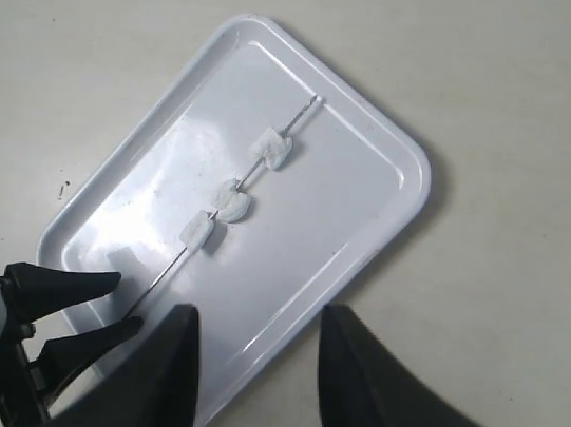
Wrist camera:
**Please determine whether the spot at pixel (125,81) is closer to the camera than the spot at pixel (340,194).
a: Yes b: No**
b

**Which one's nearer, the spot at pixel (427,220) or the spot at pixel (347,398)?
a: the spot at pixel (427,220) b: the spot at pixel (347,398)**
b

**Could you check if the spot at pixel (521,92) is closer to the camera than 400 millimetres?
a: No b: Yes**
b

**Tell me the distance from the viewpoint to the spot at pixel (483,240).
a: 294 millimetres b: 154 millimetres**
a

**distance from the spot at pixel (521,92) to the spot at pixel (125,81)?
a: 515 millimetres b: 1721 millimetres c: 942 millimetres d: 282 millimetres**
d

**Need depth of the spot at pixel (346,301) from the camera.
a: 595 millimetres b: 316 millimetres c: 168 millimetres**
b

